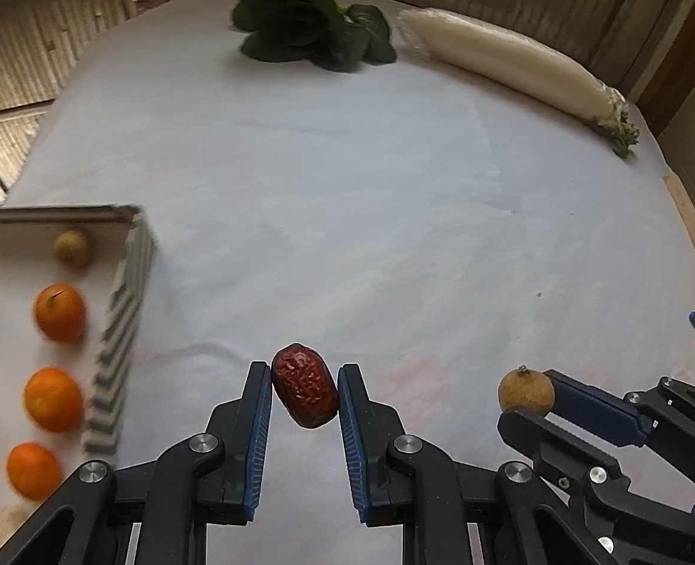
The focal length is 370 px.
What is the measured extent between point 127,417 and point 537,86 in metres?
0.49

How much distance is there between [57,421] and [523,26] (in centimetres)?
74.5

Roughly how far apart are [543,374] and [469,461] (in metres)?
0.07

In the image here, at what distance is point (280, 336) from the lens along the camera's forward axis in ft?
0.62

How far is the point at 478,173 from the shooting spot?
27.5cm

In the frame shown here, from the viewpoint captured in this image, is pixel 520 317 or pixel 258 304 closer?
pixel 258 304

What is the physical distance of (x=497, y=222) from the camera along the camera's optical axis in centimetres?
25.4

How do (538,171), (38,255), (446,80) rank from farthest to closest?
(446,80), (538,171), (38,255)

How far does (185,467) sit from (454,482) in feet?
0.19

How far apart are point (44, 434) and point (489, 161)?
370mm

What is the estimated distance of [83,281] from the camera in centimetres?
17.6

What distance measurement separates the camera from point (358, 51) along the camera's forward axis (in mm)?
305

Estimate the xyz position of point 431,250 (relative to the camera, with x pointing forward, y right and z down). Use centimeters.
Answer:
(23.1, 5.4, -2.0)

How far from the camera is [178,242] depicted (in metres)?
0.20

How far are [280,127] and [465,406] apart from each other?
0.758ft

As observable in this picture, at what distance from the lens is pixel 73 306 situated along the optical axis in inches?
5.79

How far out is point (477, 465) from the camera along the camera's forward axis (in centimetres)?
17.4

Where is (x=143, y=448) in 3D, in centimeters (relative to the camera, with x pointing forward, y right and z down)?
(14.7, -9.8, 8.2)

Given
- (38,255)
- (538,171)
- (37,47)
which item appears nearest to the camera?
(38,255)

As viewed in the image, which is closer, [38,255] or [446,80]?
[38,255]

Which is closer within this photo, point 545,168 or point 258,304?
point 258,304

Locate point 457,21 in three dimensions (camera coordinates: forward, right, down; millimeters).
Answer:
(309, 128, -278)

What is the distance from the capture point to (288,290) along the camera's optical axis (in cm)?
20.1
